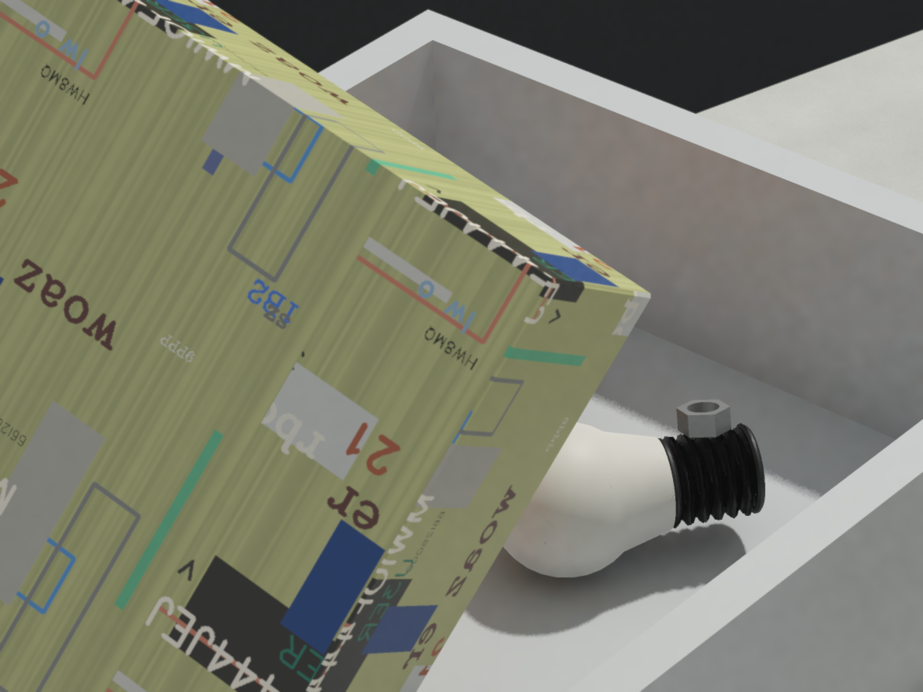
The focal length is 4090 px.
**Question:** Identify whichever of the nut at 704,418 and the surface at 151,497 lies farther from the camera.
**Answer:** The nut at 704,418.

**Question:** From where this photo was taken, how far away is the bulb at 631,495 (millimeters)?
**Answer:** 1107 millimeters.

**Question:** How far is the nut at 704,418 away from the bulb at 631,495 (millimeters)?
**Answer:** 31 millimeters.

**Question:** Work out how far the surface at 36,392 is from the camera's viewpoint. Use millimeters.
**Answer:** 909 millimeters.

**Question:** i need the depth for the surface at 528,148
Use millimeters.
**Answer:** 1228 millimeters.

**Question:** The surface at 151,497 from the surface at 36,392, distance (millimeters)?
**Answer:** 37 millimeters.

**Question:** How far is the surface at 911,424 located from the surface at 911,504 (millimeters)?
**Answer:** 132 millimeters.

